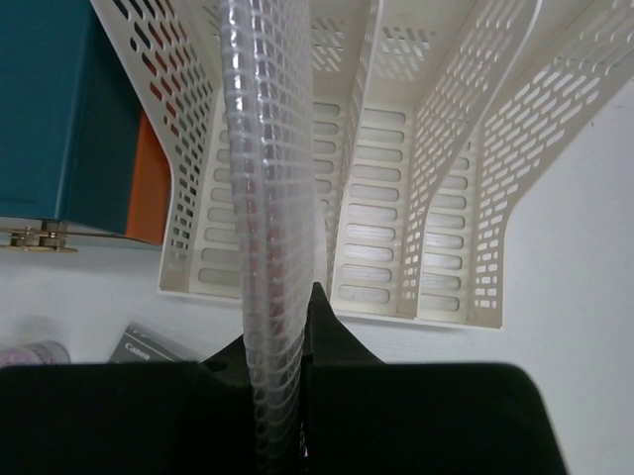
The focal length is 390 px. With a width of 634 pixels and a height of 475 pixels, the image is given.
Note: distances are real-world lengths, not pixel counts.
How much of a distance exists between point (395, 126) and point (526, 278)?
0.774 ft

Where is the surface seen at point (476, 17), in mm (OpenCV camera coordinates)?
(119, -169, 292)

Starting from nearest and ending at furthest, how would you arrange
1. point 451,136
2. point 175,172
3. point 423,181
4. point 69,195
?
1. point 69,195
2. point 451,136
3. point 175,172
4. point 423,181

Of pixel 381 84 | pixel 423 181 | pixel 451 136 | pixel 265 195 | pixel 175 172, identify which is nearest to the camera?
pixel 265 195

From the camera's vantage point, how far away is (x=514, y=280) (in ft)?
1.487

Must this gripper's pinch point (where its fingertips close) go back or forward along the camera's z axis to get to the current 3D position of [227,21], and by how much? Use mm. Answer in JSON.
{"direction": "back", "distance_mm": 81}

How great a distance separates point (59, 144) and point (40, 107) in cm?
2.7

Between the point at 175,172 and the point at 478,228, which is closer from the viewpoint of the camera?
the point at 175,172

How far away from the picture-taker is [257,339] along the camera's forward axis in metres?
0.074

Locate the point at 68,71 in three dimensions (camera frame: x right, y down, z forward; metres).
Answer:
(-0.148, -0.100, 0.228)

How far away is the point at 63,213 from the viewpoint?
22.2cm

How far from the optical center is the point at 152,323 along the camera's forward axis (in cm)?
44.0

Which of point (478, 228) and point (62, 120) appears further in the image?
point (478, 228)

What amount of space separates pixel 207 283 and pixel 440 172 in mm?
274

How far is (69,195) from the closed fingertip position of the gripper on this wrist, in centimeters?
16.4

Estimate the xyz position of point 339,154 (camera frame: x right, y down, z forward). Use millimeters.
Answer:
(24, -101, 461)

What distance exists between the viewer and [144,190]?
318mm

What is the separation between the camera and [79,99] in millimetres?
228

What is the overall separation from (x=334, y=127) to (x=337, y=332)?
1.323 feet

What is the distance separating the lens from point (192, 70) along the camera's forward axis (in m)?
0.375

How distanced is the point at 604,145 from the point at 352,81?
324 millimetres

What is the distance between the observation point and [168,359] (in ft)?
1.391

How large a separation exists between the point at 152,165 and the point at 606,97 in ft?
1.100

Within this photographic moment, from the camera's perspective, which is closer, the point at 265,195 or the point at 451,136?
the point at 265,195

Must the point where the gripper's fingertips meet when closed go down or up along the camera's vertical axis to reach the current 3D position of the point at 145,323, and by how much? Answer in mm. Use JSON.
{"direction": "down", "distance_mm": 74}

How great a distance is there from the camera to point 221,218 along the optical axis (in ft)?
1.488

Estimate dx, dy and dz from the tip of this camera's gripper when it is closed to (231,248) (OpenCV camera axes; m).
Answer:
(-0.095, -0.009, 0.300)
